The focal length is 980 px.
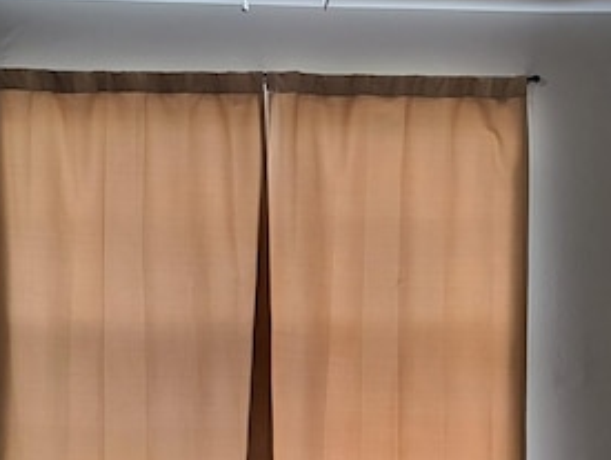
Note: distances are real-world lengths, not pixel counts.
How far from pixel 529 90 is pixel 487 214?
490 mm

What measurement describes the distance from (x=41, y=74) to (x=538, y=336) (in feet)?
6.58

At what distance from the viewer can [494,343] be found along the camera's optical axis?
350 centimetres

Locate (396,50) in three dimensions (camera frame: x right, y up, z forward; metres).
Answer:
(0.33, 0.64, 3.62)

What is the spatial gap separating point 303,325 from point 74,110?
43.3 inches

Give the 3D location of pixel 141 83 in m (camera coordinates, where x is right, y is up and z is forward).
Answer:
(-0.58, 0.51, 3.49)

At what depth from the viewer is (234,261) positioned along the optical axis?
347 cm

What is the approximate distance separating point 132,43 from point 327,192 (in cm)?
87

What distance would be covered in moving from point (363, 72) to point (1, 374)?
167cm

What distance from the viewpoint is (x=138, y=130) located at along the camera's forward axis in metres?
3.48

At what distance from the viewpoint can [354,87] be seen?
11.6 ft

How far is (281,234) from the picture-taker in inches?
137

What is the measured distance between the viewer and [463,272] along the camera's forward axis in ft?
11.5

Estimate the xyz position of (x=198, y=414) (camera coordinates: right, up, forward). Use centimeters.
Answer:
(-38, -66, 343)

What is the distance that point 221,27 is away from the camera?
358 centimetres

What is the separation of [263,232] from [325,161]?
0.34 m

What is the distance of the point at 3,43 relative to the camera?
3520 mm

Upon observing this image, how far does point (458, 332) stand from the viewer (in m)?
3.49
